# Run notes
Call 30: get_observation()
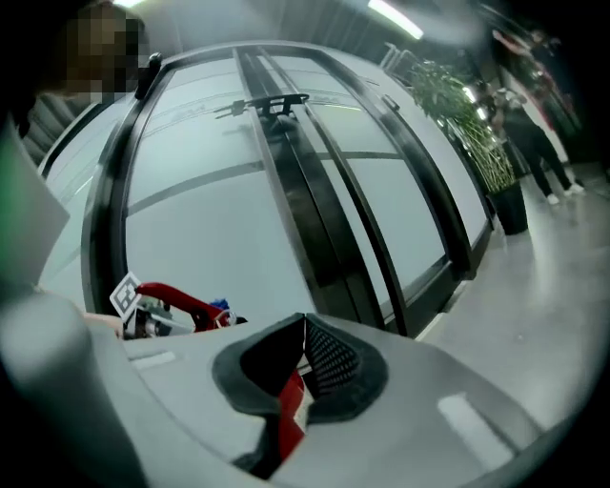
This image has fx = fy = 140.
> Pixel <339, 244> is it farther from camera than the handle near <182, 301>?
Yes
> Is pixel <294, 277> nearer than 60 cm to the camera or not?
Yes
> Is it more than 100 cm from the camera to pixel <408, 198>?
No
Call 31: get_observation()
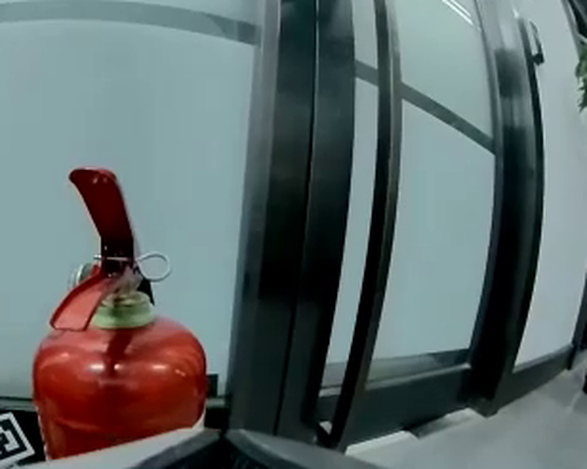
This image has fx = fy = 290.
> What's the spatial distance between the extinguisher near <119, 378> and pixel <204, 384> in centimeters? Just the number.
7.0
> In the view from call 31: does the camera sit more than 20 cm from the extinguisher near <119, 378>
No
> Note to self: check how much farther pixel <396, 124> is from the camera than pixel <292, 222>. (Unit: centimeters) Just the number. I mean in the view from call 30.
35.9
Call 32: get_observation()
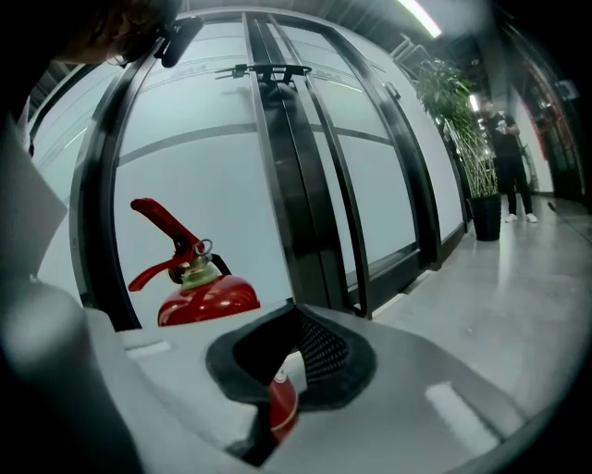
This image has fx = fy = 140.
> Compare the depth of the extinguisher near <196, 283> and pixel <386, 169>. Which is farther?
pixel <386, 169>
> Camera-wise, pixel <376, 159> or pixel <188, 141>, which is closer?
pixel <188, 141>
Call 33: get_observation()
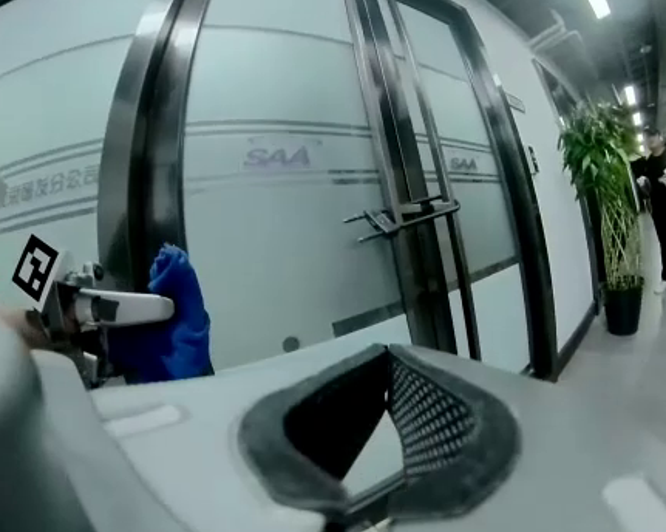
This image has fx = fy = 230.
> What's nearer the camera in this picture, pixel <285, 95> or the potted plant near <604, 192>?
pixel <285, 95>
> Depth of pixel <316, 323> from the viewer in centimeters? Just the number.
69.5
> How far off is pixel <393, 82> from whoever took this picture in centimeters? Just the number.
76.8
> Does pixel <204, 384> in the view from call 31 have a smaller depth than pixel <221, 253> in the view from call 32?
Yes
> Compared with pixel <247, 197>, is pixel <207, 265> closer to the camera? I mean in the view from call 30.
Yes
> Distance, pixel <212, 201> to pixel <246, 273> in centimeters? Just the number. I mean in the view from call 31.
14.6
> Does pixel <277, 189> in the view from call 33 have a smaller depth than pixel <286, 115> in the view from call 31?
No
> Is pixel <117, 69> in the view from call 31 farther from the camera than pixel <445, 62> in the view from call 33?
No
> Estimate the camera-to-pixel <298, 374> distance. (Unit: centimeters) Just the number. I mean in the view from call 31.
53.5
